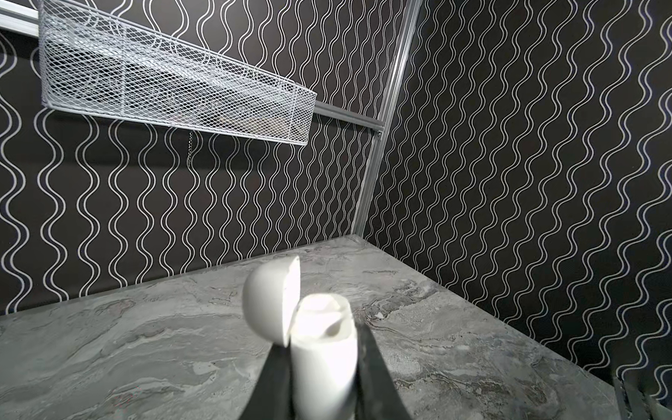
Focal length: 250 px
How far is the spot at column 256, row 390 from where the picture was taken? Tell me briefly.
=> It's 6.6 cm away.
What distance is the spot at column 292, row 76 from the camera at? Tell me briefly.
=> It's 62.4 cm away.
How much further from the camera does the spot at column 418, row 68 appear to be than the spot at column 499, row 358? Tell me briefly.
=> It's 28.7 cm farther away.
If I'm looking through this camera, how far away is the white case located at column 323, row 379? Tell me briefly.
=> About 7.1 cm from the camera.
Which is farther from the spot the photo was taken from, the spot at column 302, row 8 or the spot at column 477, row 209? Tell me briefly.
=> the spot at column 477, row 209
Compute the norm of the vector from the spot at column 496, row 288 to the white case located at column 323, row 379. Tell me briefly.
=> Roughly 81.4 cm in a straight line.
